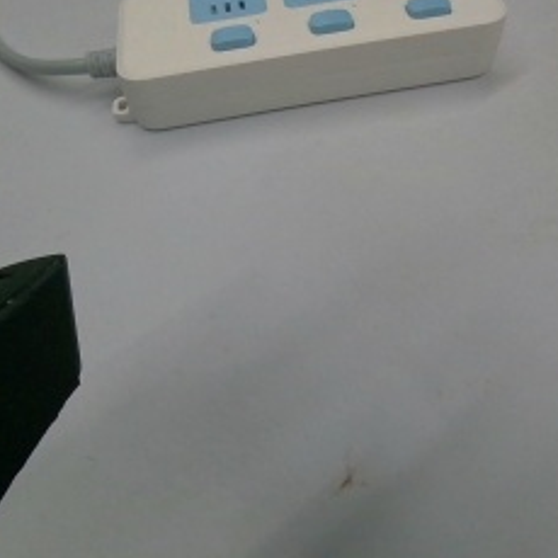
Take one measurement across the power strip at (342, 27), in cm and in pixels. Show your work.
Actual size: about 16.6 cm
Opposite edges: (116, 65), (502, 1)
Size in the image = sqrt((502 - 116)^2 + (65 - 1)^2) = 391 px
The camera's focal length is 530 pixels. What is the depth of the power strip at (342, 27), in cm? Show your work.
Distance from the camera = focal length * actual size / size in the image = 530 * 16.6 / 391 = 22.5 cm
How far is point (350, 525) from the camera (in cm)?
14.3
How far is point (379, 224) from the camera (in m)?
0.20
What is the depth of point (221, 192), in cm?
21.4
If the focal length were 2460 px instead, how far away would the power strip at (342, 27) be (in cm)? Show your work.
Distance from the camera = focal length * actual size / size in the image = 2460 * 16.6 / 391 = 104.4 cm
